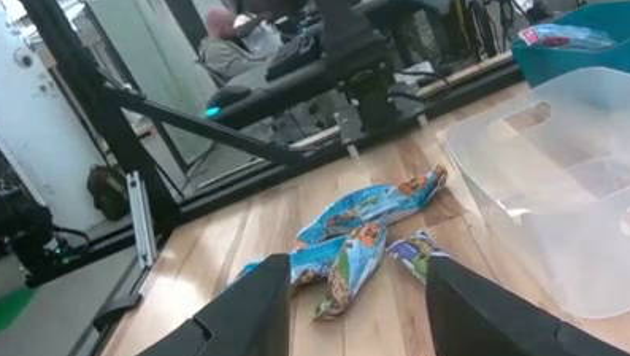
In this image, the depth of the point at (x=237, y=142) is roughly 0.760 m.
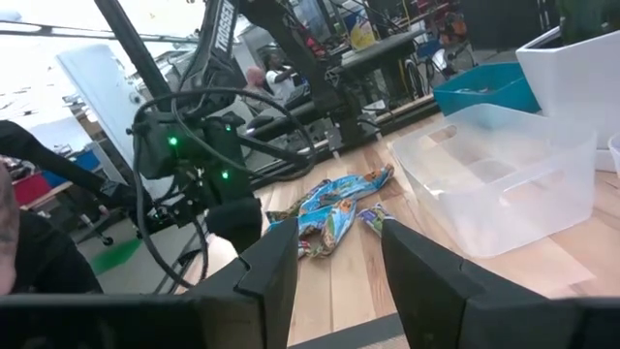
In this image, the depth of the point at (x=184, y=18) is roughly 3.858 m.
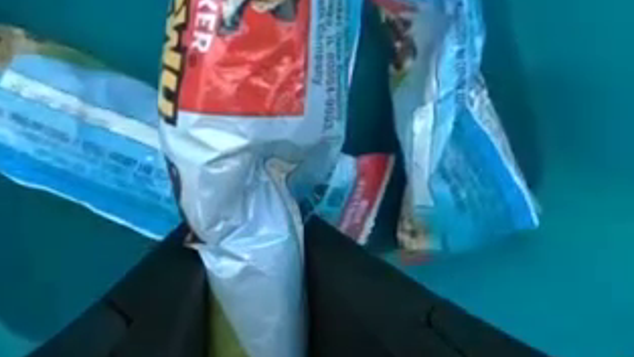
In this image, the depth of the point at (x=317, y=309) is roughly 0.088 m.
